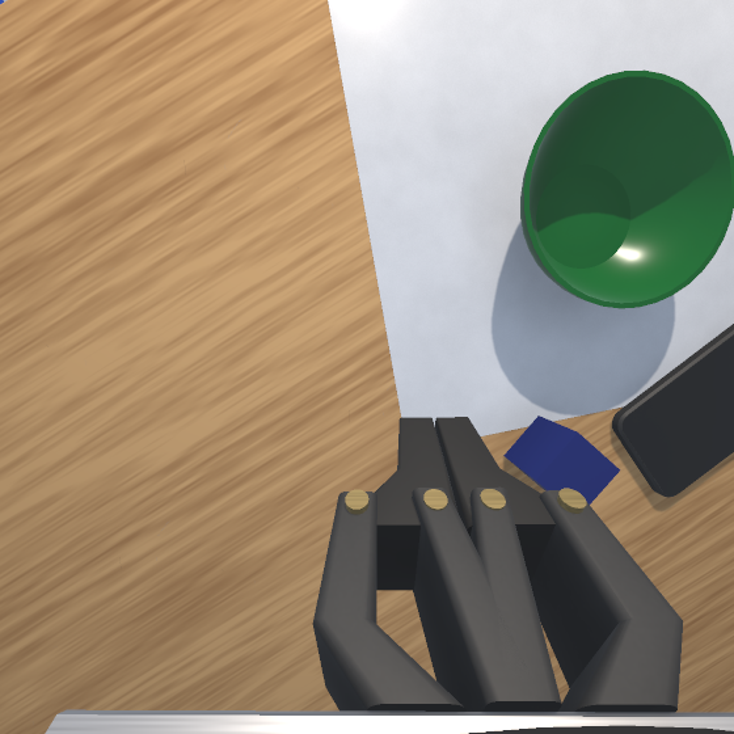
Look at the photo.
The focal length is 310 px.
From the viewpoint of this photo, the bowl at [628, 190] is 0.203 m away.
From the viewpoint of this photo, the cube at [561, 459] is 0.185 m away.
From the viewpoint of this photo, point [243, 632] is 0.223 m away.
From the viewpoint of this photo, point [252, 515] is 0.214 m away.
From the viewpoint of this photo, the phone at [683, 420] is 0.220 m away.
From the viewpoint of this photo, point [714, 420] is 0.222 m away.
